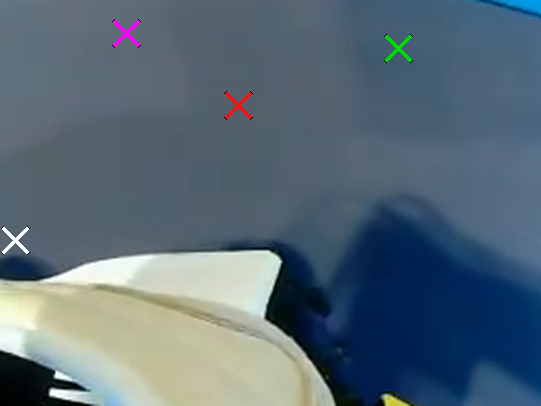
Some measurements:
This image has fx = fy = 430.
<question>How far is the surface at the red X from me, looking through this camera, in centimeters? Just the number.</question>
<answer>28.0</answer>
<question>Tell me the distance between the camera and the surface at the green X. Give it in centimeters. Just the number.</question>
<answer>30.7</answer>
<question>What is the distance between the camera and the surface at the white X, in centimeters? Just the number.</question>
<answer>24.3</answer>
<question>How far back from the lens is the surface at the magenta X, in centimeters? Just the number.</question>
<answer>28.0</answer>
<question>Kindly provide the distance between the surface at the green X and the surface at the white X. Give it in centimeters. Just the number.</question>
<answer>30.3</answer>
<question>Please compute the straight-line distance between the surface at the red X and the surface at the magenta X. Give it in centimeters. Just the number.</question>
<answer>10.1</answer>
